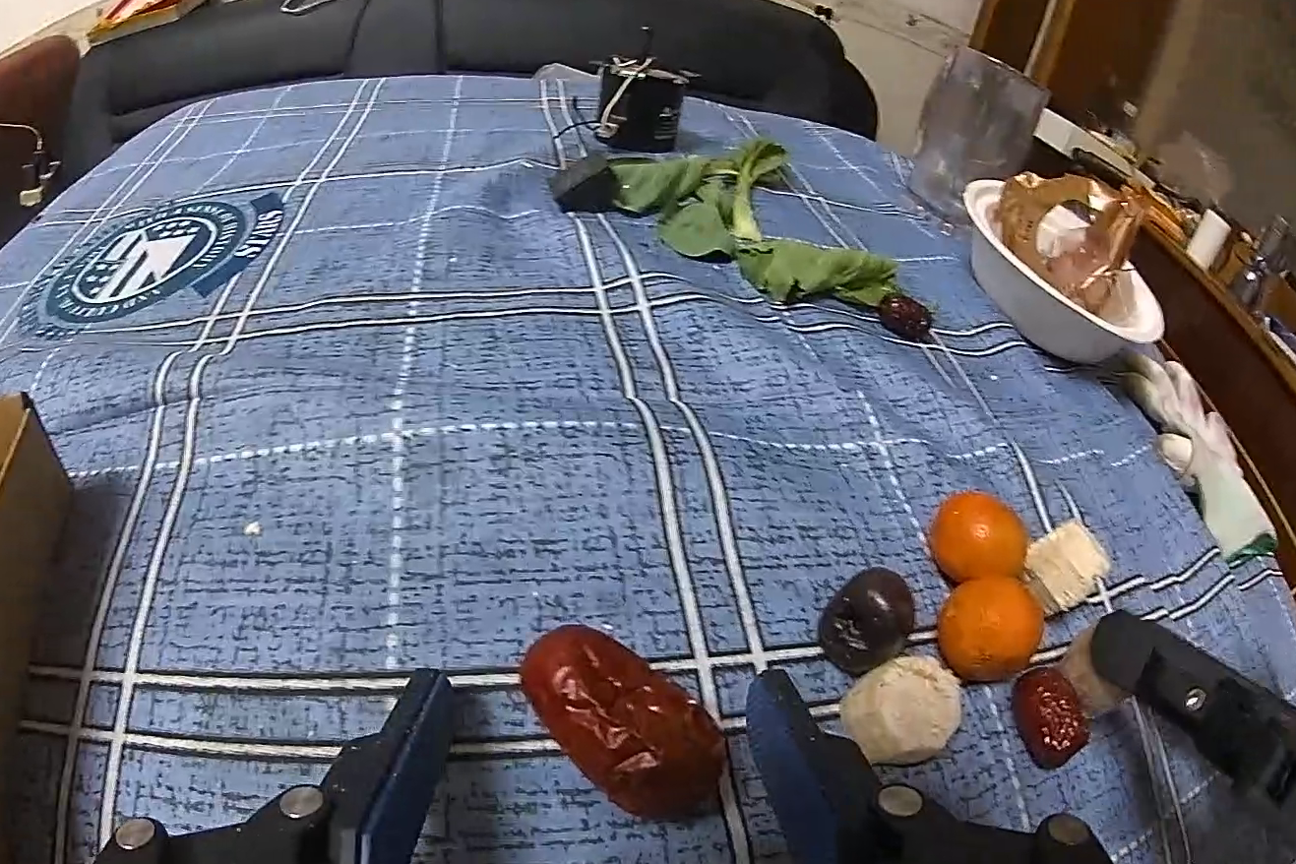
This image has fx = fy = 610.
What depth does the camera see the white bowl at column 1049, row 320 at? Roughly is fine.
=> 25 cm
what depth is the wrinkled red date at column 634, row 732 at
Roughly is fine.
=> 11 cm
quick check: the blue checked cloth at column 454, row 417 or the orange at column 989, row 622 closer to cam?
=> the orange
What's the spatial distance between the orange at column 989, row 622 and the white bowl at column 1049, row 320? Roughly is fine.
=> 23 cm
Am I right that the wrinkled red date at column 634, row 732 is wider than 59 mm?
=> no
